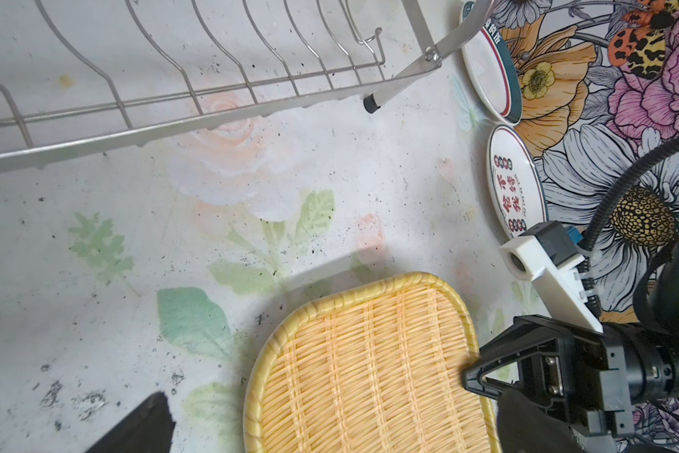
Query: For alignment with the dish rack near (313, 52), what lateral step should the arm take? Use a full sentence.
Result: Seen from the wrist camera, the dish rack near (313, 52) is offset from the fingertips by 0.02 meters left.
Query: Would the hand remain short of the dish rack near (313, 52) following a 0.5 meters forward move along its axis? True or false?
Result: False.
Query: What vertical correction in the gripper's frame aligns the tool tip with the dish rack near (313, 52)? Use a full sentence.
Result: The gripper's vertical error to the dish rack near (313, 52), expressed in its own frame, is 0.08 meters up.
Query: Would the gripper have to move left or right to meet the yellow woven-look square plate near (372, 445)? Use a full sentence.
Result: Horizontally, the yellow woven-look square plate near (372, 445) is offset from the gripper to the right.
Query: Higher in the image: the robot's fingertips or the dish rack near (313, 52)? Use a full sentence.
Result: In the image, the dish rack near (313, 52) appears higher than the robot's fingertips.
